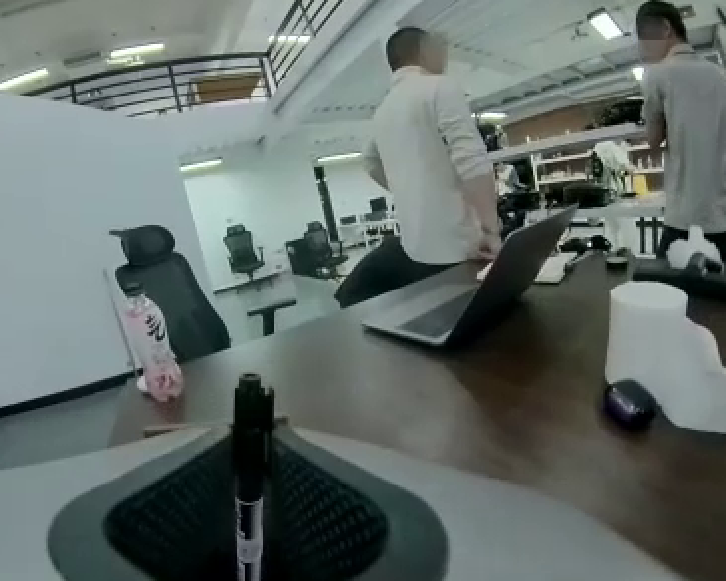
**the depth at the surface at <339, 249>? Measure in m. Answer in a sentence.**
Its depth is about 5.17 m.

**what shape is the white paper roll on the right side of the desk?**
roughly a cylinder

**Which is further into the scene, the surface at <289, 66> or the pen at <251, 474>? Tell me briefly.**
the surface at <289, 66>

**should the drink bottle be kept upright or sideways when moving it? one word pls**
upright

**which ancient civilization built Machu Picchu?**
the Inca

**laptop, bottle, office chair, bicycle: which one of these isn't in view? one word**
bicycle

